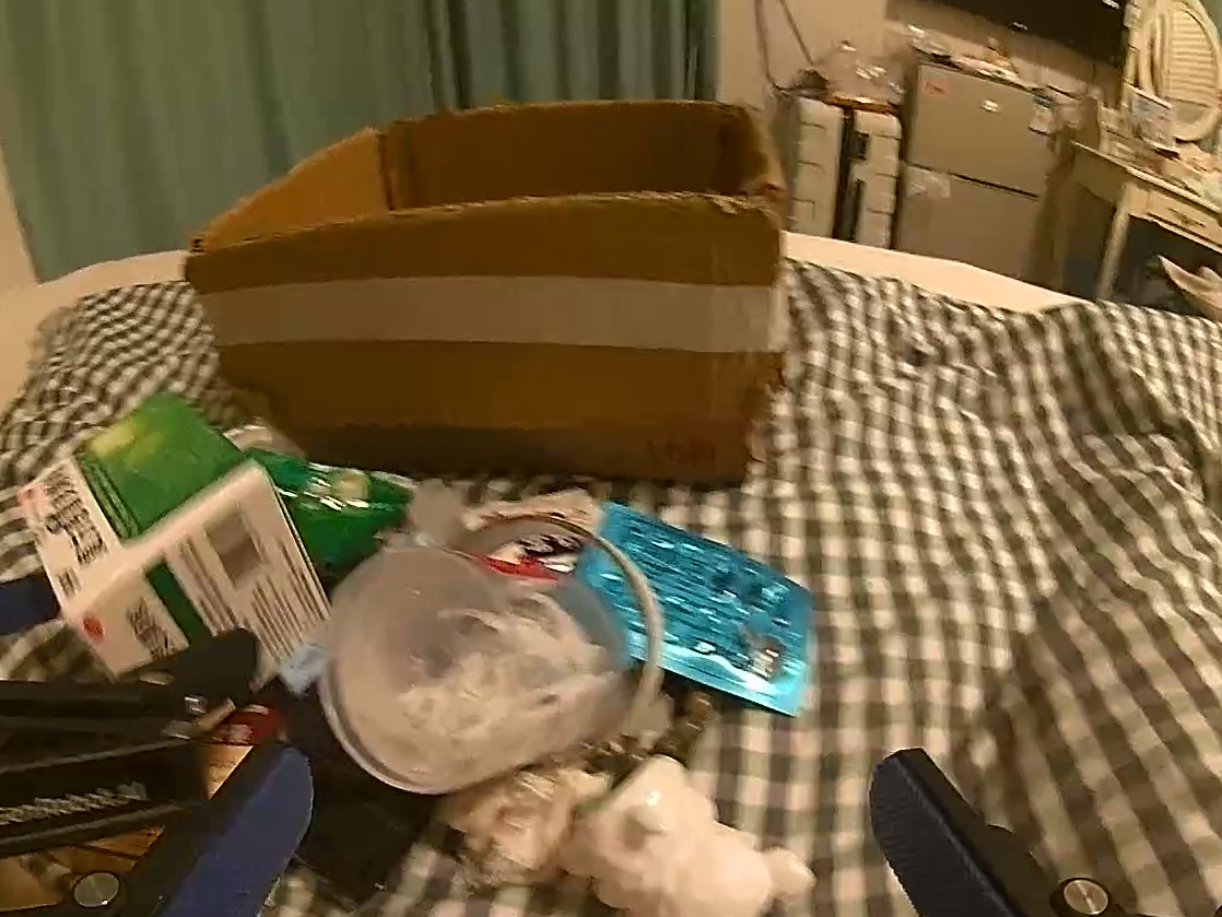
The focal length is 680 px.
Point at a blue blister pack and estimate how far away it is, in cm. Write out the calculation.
Position in the image: (705, 602)
Endpoints: (576, 564), (810, 657)
Apparent size = √((810 - 576)² + (657 - 564)²) = 252 px
Actual size ≈ 9.8 cm
Distance = focal length · actual size / apparent size = 680 · 9.8 / 252 = 26.4 cm
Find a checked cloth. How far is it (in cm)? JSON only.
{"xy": [1033, 608], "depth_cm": 26.6}
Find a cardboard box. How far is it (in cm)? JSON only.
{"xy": [497, 334], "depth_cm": 27.0}
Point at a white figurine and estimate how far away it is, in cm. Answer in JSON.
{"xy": [694, 876], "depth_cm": 17.4}
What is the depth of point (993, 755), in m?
0.209
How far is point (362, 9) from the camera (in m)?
1.342
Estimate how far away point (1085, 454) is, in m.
0.315
